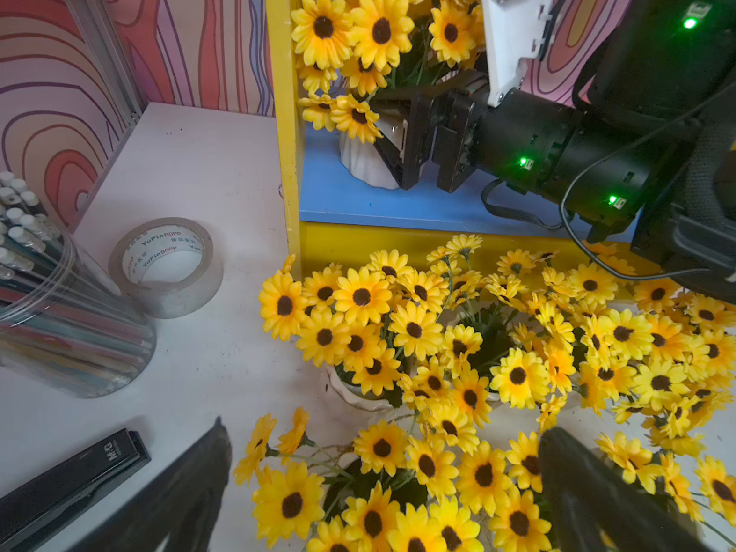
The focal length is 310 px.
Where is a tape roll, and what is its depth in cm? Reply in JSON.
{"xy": [163, 237], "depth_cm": 36.5}
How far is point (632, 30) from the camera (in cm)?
15.7
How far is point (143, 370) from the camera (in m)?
0.312
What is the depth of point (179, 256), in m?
0.386
